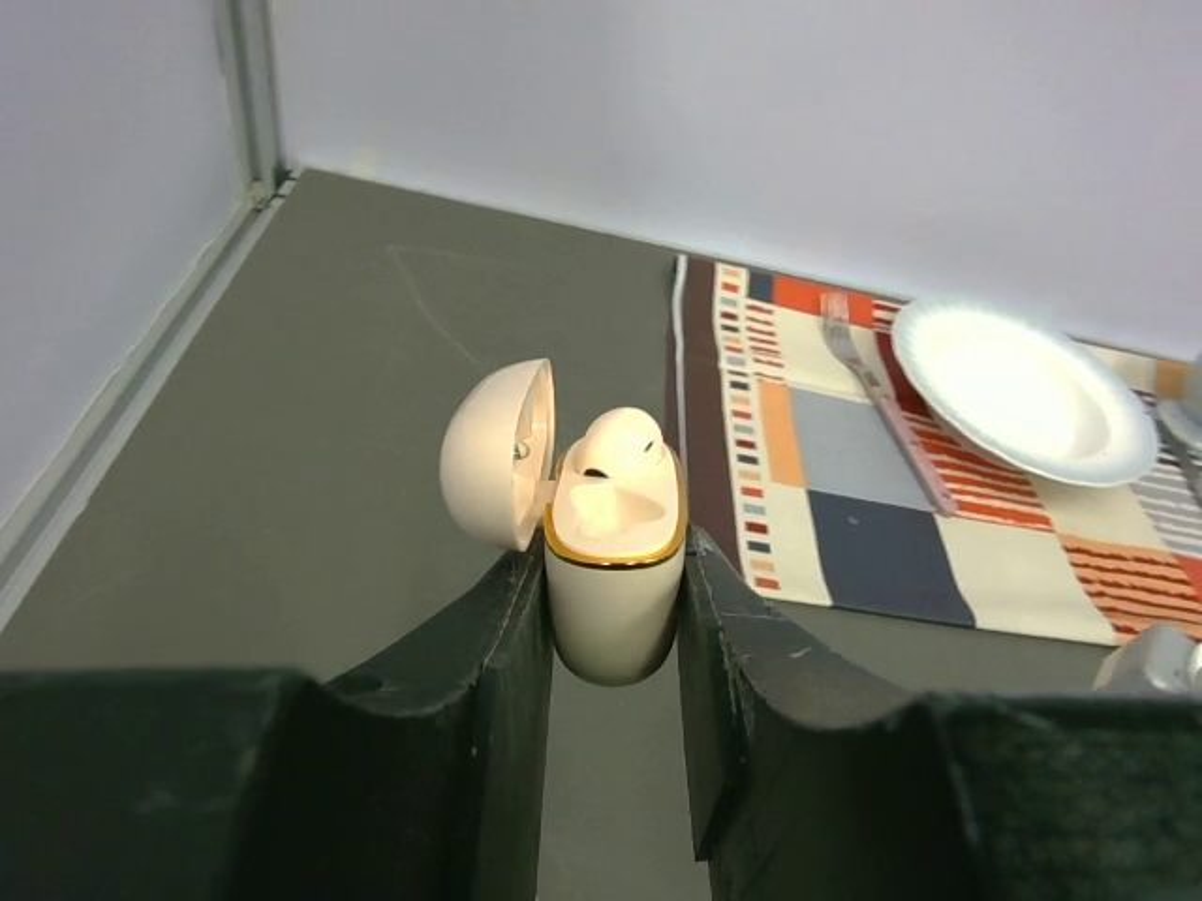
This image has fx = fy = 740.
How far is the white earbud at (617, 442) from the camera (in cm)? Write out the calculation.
Physical size ≈ 1.5 cm
Edge pixels: (581, 442), (662, 442)
Size in the image = 662 - 581 = 81 px
Distance = focal length × physical size / size in the image = 740 × 1.5 / 81 = 13.7 cm
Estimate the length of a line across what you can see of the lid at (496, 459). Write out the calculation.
Physical size ≈ 3.1 cm
Edge pixels: (496, 372), (496, 545)
Size in the image = 545 - 372 = 173 px
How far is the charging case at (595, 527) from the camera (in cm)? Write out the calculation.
Physical size ≈ 5.3 cm
Edge pixels: (483, 379), (673, 629)
Size in the image = √((673 - 483)² + (629 - 379)²) = 314 px
Distance = focal length × physical size / size in the image = 740 × 5.3 / 314 = 12.5 cm
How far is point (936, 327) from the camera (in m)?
0.593
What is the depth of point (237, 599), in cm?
34.4
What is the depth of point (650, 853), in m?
0.310
